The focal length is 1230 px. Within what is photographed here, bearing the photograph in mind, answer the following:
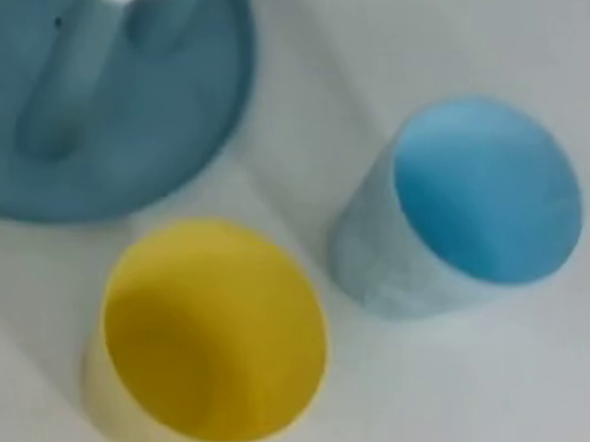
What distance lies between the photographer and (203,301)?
1.457 ft

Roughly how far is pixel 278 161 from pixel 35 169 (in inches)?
4.21

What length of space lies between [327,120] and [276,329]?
5.73 inches

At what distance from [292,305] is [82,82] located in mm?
109

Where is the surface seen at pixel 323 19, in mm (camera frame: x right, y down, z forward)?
(13, -93, 566)

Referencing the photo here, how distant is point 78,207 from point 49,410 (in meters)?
0.081

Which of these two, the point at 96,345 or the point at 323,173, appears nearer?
the point at 96,345

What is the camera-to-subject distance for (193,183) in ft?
1.659

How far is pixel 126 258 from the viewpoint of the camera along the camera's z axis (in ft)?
1.272

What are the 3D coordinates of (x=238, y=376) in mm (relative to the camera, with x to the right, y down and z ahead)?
(-21, 57, 453)

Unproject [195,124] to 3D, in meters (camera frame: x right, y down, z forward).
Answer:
(-0.042, -0.041, 0.514)

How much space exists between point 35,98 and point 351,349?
0.537ft

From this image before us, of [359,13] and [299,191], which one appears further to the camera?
[359,13]

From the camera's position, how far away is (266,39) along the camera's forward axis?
54.9 cm

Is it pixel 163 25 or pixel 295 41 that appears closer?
pixel 163 25

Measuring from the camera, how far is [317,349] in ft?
1.332

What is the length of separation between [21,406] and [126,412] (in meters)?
0.072

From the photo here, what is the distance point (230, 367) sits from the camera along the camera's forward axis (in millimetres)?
457

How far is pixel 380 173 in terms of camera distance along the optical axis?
0.450m

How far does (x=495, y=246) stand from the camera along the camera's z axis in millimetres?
491

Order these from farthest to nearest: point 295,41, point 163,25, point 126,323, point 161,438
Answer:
point 295,41 → point 163,25 → point 126,323 → point 161,438

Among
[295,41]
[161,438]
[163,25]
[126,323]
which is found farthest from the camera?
[295,41]

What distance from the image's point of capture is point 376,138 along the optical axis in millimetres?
551
